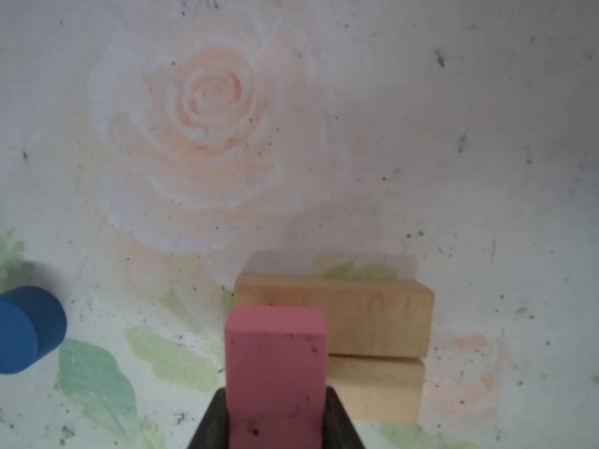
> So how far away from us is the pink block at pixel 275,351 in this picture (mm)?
74
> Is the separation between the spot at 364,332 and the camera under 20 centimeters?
Yep
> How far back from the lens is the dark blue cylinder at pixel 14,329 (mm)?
97
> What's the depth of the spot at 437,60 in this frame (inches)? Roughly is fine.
5
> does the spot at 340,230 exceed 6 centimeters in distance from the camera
Yep
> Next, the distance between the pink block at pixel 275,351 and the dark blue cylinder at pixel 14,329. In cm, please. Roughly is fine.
11
